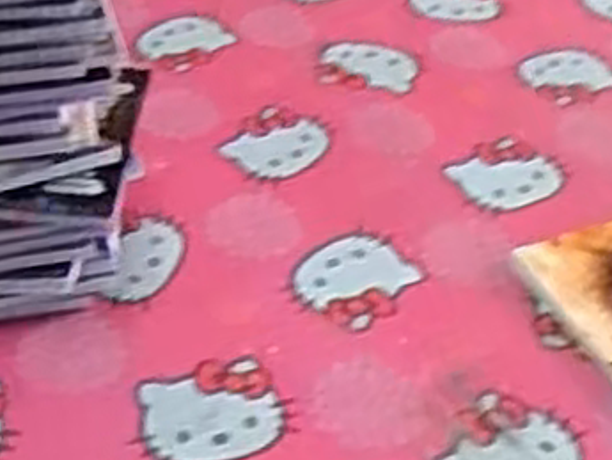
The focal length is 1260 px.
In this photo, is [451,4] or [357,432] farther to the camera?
[451,4]

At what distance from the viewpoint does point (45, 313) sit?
2.528 ft

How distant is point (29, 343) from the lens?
2.477 ft

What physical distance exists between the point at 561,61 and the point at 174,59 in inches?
12.49

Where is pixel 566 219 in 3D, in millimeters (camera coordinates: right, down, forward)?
(177, -7, 855)

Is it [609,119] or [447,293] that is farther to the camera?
[609,119]

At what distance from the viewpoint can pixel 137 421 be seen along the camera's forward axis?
27.86 inches

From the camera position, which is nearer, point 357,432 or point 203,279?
point 357,432

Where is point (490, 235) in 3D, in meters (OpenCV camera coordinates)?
(0.124, 0.003, 0.847)

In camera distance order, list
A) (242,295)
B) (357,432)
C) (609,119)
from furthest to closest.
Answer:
(609,119)
(242,295)
(357,432)

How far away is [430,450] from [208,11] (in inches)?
20.06

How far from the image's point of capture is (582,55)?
3.410 ft

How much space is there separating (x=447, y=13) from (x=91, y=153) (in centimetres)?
47.2

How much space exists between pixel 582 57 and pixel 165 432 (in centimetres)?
52.2

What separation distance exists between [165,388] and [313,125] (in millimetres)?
280

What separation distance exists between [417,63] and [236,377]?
380mm

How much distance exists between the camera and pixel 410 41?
41.29 inches

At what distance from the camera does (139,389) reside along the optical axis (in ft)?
2.386

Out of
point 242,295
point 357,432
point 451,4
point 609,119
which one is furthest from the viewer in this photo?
point 451,4

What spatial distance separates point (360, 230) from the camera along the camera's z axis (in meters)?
0.842

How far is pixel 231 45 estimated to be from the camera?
1.040m

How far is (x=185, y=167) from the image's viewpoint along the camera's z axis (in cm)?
90.0

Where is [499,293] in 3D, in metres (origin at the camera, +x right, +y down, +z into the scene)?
(0.122, 0.040, 0.798)
